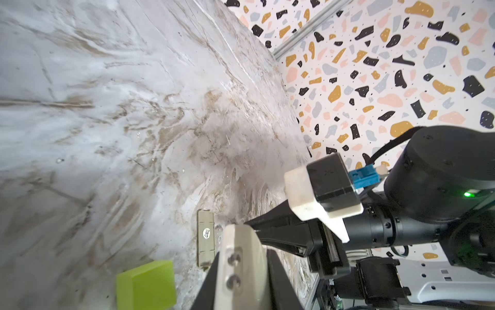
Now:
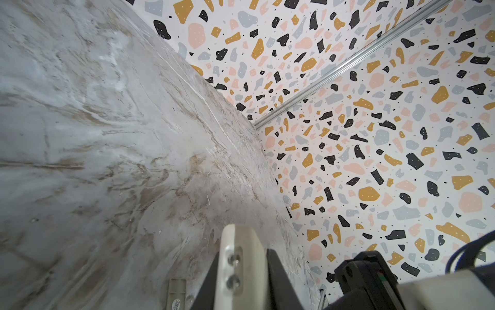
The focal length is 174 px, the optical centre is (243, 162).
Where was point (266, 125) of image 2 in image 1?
[288, 53]
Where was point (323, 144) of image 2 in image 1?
[356, 72]
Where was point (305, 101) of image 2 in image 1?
[338, 14]
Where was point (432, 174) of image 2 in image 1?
[492, 102]
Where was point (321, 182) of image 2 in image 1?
[348, 118]
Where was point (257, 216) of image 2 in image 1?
[278, 155]
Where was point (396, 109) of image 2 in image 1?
[466, 14]
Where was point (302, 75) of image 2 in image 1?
out of view
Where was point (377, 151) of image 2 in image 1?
[425, 76]
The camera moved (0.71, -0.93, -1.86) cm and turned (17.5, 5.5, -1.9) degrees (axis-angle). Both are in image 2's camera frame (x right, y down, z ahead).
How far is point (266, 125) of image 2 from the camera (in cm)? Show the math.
In image 1: (288, 53)
Lens distortion: small, but non-square pixels can throw off triangulation
Depth ≈ 91.8 cm
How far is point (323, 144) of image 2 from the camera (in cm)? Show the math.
In image 1: (356, 72)
Lens distortion: small, but non-square pixels can throw off triangulation
Depth ≈ 77.1 cm
